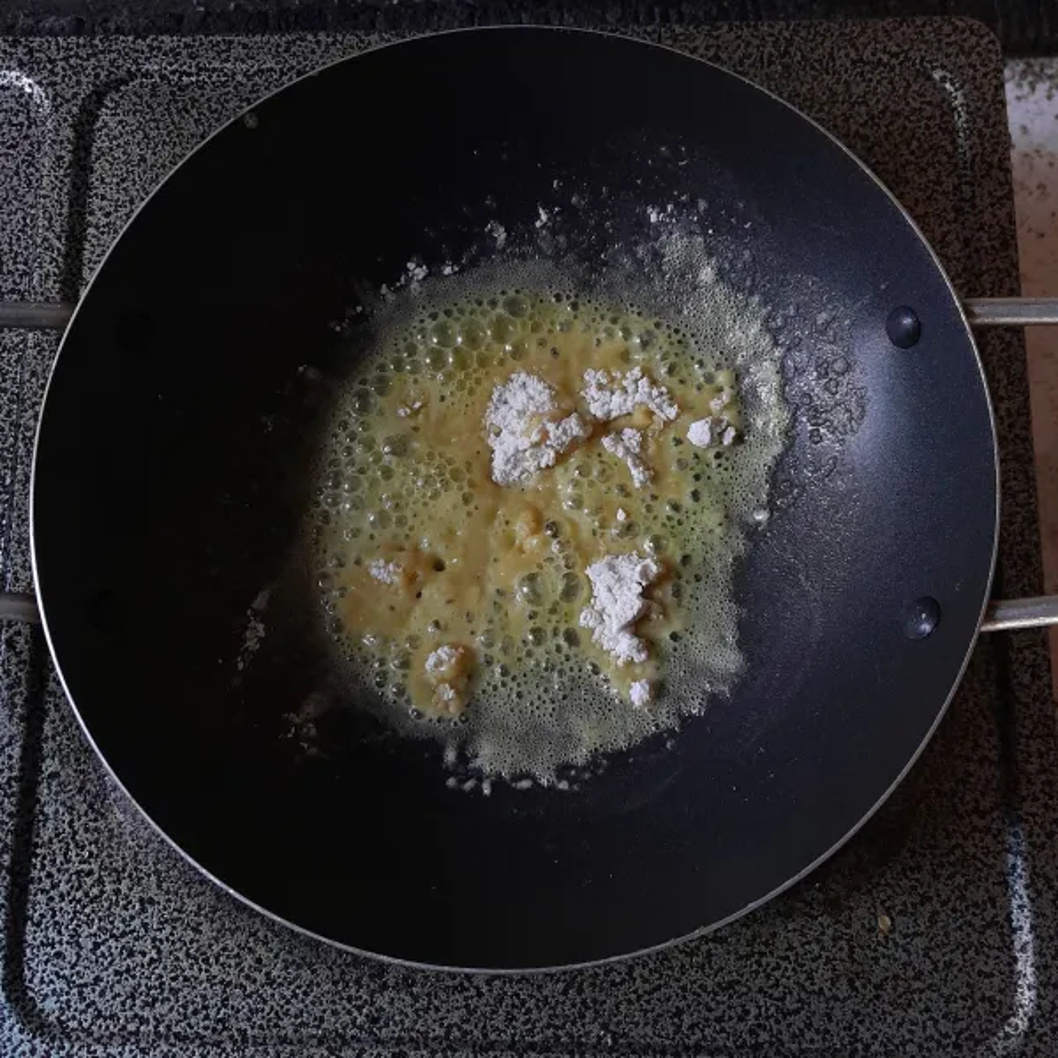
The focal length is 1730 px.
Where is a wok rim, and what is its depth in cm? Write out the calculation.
Pixel: (672, 940)
Edges: (298, 933), (764, 87)
Size in the image = √((764 − 298)² + (933 − 87)²) = 966 px
Real size ≈ 26.5 cm
Distance = focal length × real size ÷ size in the image = 1730 × 26.5 ÷ 966 = 47.5 cm
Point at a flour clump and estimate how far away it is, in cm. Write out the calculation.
Pixel: (619, 603)
Edges: (618, 663), (625, 556)
Size in the image = √((625 − 618)² + (663 − 556)²) = 107 px
Real size ≈ 3.3 cm
Distance = focal length × real size ÷ size in the image = 1730 × 3.3 ÷ 107 = 53.4 cm
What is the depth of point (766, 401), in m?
0.554
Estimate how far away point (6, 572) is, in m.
0.531
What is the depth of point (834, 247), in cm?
53.0
